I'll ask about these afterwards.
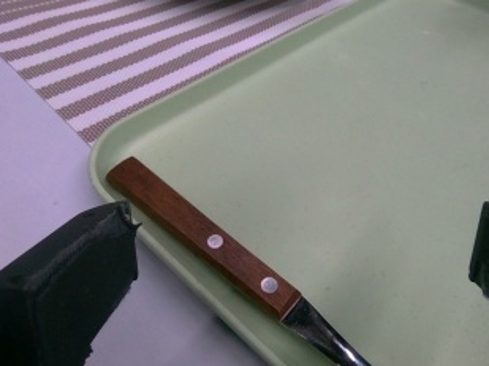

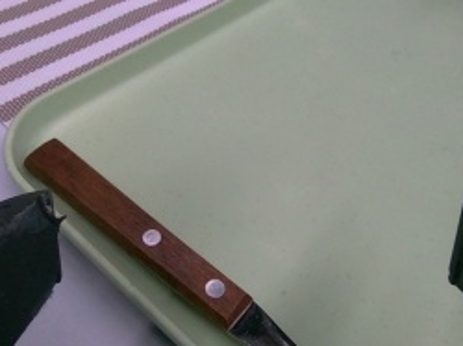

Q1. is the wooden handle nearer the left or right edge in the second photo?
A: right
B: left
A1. B

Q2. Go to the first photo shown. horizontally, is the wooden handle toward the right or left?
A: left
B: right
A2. A

